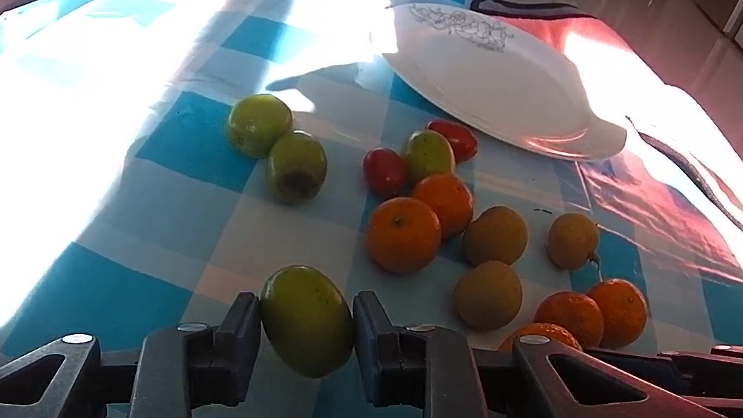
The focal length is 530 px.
Direction check: does moving the white plate at x=495, y=77 to the green fruit at x=308, y=323 mean going left or right in the image?
a: right
b: left
Answer: b
Is the green fruit at x=308, y=323 wider than a width of 4 cm?
a: No
b: Yes
Answer: a
does moving the green fruit at x=308, y=323 to the white plate at x=495, y=77 mean bringing it closer to the camera or farther from the camera?
a: farther
b: closer
Answer: a
The white plate at x=495, y=77 is the goal: which vertical direction on screen gets the green fruit at x=308, y=323 there?
a: down
b: up
Answer: b
